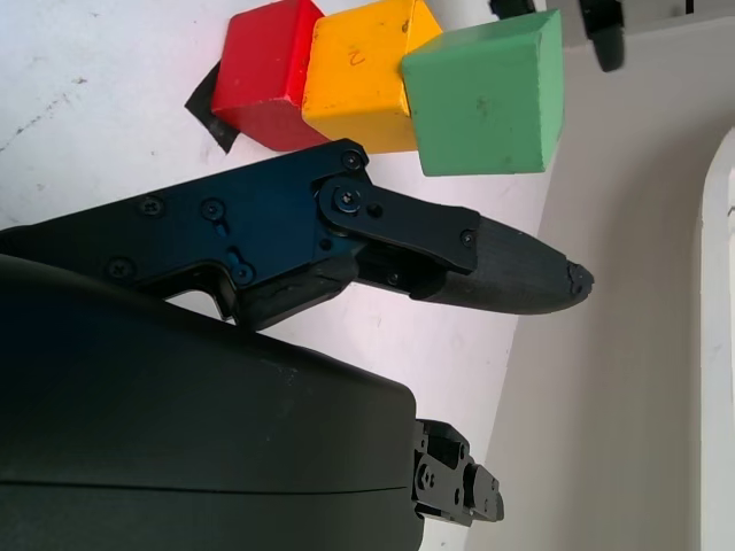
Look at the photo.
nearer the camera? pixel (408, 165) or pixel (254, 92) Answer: Pixel (254, 92)
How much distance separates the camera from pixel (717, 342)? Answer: About 65.5cm
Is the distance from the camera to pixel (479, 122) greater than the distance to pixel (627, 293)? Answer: No
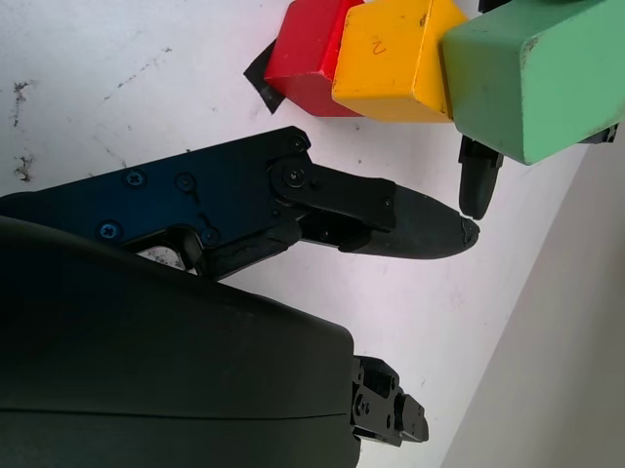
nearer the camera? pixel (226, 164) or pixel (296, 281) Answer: Pixel (226, 164)
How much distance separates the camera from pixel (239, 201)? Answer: About 8.3cm
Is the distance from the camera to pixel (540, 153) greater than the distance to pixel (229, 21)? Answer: No
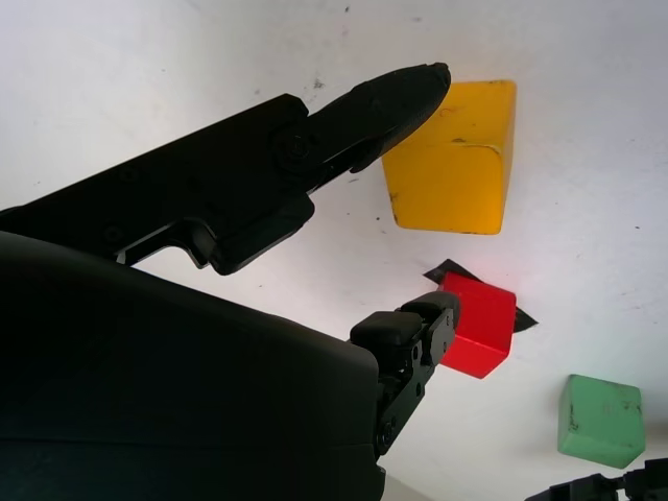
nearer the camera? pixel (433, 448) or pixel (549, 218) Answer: Pixel (549, 218)
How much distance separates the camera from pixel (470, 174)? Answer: About 15.4cm
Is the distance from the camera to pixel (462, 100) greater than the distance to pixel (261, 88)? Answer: No
